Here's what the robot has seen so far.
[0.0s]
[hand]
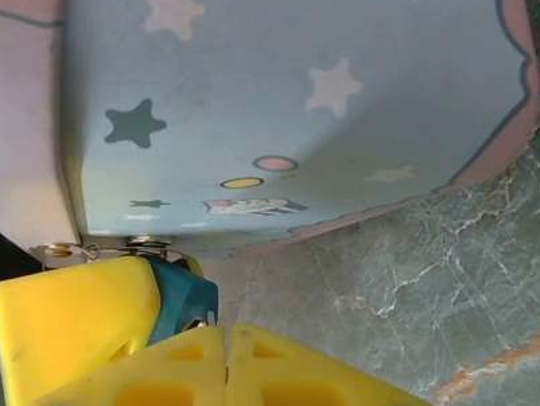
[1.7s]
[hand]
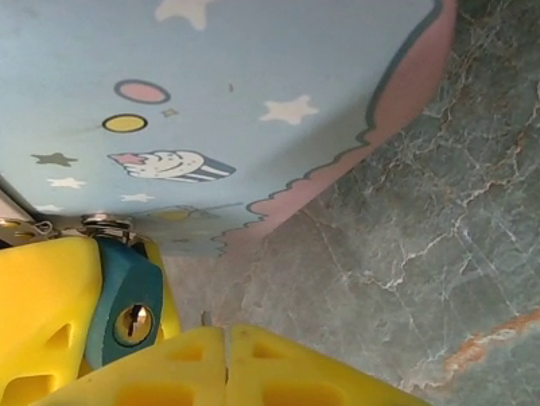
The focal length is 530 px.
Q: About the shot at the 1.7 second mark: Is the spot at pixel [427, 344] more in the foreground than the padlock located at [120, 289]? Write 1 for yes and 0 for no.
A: 0
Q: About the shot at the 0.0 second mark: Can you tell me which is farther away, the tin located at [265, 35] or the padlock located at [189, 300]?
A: The padlock
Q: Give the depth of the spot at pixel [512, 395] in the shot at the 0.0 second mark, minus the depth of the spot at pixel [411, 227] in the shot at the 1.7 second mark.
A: -2.8 centimeters
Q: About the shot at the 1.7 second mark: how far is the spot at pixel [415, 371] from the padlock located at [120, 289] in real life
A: 11.3 centimeters
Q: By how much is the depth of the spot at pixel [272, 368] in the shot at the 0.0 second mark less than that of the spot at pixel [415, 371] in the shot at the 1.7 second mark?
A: 10.2 centimeters
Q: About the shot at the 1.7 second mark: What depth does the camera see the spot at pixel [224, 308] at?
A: 31.7 centimeters
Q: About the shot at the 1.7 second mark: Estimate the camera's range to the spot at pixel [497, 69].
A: 13.0 centimeters
